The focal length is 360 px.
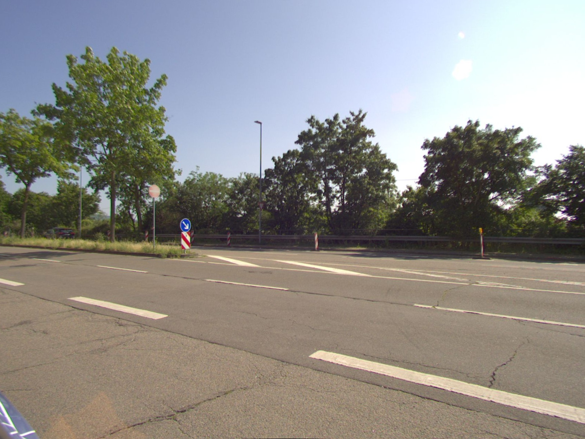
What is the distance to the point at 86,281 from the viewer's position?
9.44m

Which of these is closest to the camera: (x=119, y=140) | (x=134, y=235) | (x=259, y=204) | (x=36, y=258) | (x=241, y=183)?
(x=36, y=258)

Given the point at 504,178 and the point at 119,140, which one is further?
the point at 504,178

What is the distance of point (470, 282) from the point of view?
338 inches

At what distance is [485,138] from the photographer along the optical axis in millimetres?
23591

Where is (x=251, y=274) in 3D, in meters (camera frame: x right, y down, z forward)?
(-1.19, 1.54, 10.55)

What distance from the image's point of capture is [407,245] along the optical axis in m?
23.9

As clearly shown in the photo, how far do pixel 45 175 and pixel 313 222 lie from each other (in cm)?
2425

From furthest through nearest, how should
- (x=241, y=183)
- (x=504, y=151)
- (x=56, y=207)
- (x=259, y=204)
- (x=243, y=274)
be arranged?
(x=56, y=207)
(x=241, y=183)
(x=259, y=204)
(x=504, y=151)
(x=243, y=274)

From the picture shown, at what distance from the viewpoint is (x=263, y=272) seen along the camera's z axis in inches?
425

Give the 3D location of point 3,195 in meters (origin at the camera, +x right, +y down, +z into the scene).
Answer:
(-57.05, -4.50, 71.30)

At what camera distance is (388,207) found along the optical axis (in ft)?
91.4

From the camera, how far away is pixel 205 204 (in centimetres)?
3955

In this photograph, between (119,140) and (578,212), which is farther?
(578,212)

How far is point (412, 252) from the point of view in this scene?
2144 centimetres

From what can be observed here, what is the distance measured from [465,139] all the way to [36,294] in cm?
2230

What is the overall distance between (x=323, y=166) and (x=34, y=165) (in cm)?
2361

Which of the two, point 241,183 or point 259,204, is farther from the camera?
point 241,183

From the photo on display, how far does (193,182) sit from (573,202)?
104ft

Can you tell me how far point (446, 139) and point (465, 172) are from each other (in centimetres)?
305

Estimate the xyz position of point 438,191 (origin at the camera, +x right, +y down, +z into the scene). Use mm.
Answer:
(9550, -1792, 24061)

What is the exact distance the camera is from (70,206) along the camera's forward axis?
168 ft

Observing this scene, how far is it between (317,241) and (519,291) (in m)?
21.3
